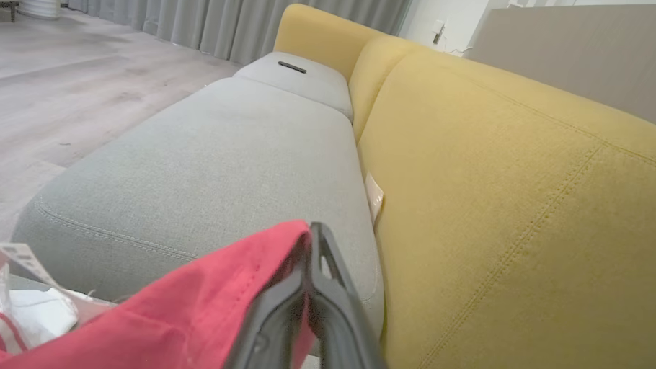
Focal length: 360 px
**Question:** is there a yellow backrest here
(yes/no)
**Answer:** yes

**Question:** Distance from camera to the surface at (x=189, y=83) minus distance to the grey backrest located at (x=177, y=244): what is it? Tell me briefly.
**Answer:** I can't see the grey backrest here.

